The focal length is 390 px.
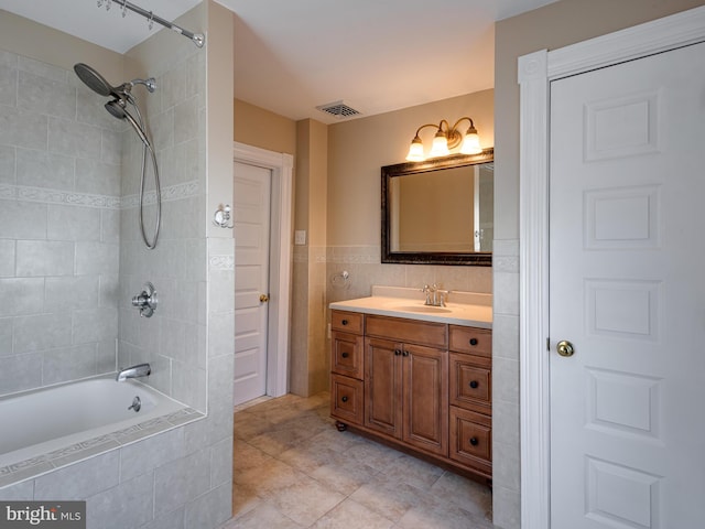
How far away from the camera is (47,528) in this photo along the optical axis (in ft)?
4.20

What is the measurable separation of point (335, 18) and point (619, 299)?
5.94 ft

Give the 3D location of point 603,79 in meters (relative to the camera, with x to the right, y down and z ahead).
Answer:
(1.01, -0.75, 1.56)

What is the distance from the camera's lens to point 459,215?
272 cm

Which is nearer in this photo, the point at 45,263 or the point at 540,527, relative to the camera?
the point at 540,527

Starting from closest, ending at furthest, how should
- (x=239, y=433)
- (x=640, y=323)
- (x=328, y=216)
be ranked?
1. (x=640, y=323)
2. (x=239, y=433)
3. (x=328, y=216)

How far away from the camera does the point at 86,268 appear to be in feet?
7.16

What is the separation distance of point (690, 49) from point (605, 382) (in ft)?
4.23

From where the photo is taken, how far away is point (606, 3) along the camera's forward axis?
5.13 ft

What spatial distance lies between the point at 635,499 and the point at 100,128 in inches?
124

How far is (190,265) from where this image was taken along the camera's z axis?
183 cm

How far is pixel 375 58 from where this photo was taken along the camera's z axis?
229cm

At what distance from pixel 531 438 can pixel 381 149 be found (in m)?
2.31

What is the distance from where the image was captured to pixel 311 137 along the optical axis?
335 cm

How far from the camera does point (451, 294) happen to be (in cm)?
276

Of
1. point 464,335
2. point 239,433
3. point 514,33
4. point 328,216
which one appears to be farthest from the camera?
point 328,216

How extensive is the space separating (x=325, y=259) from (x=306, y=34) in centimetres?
186

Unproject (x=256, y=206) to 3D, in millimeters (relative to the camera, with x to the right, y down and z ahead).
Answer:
(-812, -487, 3246)

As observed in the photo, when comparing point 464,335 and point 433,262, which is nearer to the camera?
point 464,335

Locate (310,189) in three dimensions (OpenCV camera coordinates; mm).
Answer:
(-369, -656, 3348)

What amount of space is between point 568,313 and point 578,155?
2.17 ft

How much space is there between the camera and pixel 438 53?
2211 millimetres
